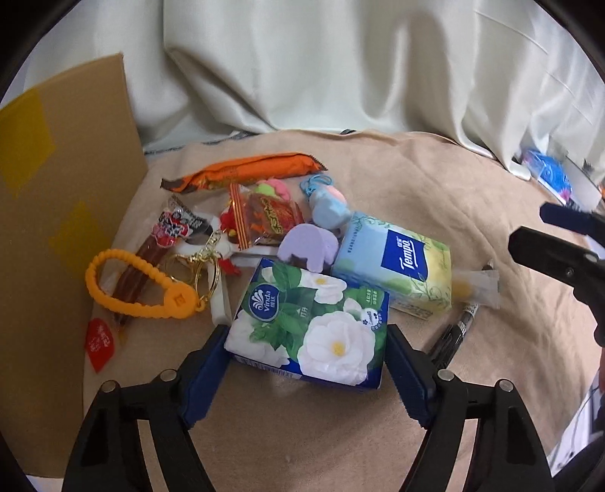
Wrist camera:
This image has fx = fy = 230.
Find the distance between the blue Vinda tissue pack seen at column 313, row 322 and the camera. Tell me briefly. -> Looks like 3.9 in.
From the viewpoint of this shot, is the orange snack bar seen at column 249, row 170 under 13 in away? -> yes
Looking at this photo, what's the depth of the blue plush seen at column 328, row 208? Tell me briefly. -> Approximately 6.0 in.
